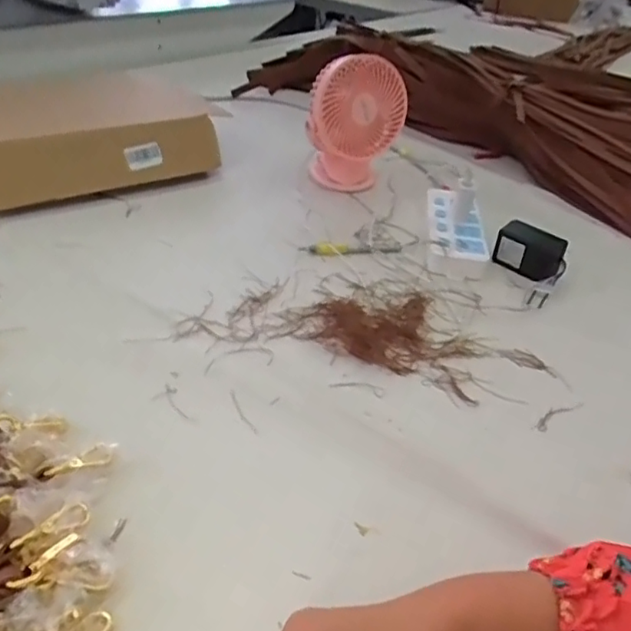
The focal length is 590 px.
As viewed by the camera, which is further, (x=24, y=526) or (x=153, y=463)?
(x=153, y=463)

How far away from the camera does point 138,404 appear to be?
0.506m

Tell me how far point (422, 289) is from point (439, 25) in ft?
4.186

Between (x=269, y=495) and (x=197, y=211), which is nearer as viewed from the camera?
(x=269, y=495)

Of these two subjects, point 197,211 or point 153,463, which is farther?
point 197,211

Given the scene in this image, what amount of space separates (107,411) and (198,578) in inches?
6.57

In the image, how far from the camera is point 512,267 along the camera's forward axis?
734 millimetres

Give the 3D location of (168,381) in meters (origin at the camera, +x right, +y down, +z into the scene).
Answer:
(-0.131, 0.059, 0.527)

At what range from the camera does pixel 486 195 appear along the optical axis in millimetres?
951

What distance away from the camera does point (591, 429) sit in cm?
52.0

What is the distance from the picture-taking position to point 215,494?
0.450m

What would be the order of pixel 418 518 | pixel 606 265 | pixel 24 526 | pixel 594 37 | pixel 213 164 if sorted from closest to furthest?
pixel 24 526 < pixel 418 518 < pixel 606 265 < pixel 213 164 < pixel 594 37

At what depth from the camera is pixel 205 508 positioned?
1.445 ft

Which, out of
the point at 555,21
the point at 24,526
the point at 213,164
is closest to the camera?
the point at 24,526

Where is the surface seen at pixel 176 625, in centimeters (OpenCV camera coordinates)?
(-8.7, 19.3, 36.9)

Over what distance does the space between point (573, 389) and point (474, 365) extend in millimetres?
93

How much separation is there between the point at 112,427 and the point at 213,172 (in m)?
0.481

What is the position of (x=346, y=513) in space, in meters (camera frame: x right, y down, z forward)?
(0.023, 0.146, 0.437)

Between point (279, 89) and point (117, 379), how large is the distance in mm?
862

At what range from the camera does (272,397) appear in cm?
51.8

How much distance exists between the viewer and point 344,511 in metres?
0.438

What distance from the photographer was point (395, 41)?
104.5 cm

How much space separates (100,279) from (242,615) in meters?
0.388
